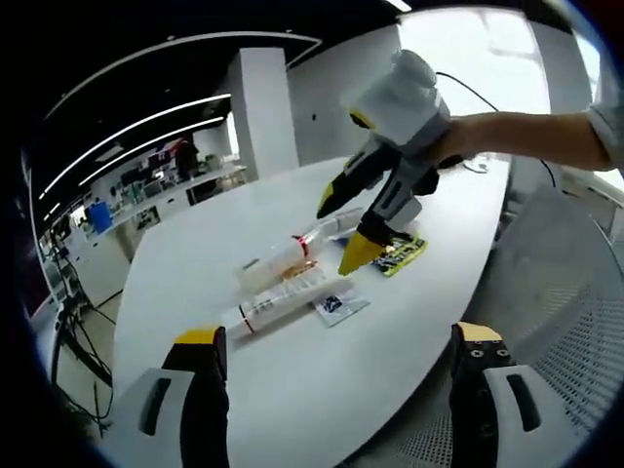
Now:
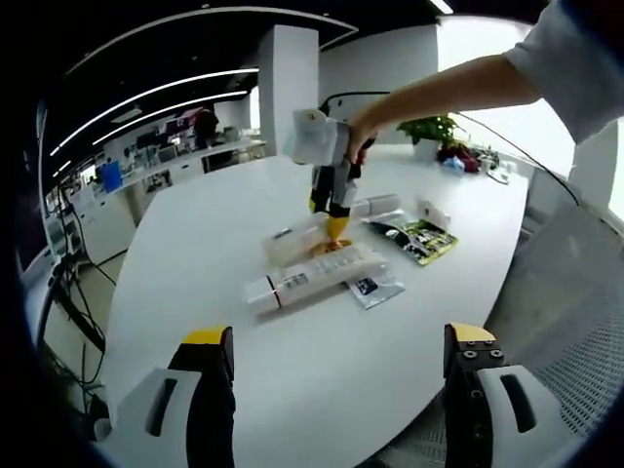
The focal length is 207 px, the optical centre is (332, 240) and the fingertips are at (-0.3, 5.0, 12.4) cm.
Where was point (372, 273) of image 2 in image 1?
[337, 291]
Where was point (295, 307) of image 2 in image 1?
[267, 330]
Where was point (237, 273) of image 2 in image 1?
[216, 303]
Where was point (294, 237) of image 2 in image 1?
[262, 265]
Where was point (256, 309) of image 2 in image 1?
[233, 335]
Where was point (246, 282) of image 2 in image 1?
[222, 311]
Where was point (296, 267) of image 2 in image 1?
[264, 294]
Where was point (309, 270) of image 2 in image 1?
[275, 296]
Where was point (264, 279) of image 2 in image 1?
[236, 308]
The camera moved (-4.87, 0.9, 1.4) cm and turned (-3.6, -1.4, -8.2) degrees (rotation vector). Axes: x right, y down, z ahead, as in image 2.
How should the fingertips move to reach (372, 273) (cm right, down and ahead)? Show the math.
In image 1: (337, 291)
Lens distortion: small
With the camera's turn undone = (337, 291) rotated by (3.6, 1.4, 8.2) degrees = (336, 278)
Shift in x = 336 − 372 = -36 px
Pixels from centre = 336 − 332 = 4 px
Depth = (focal length × move right − pixels from centre × move ahead) / shift = (207 × (-4.87) − 4 × 1.4) / (-36) = (-1008.09 − 5.6) / (-36) = -1013.69 / (-36) = 28.2 cm
Right of the camera ≈ 5.6 cm
Down from the camera ≈ 4.6 cm
Offset = (right, down, depth) − fingertips = (5.6, 4.6, 28.2) − (-0.3, 5.0, 12.4) = (5.9, -0.4, 15.8) cm
Would closing now pinch that exact spot? no
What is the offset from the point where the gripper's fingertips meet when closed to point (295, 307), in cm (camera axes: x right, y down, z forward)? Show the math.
In image 1: (267, 330)
Lens distortion: too large to triangulate
Depth ≈ 23.1 cm
Right of the camera ≈ -4.3 cm
Down from the camera ≈ 7.9 cm
Offset = (right, down, depth) − fingertips = (-4.3, 7.9, 23.1) − (-0.3, 5.0, 12.4) = (-4.0, 2.9, 10.7) cm
Would closing now pinch that exact spot? no
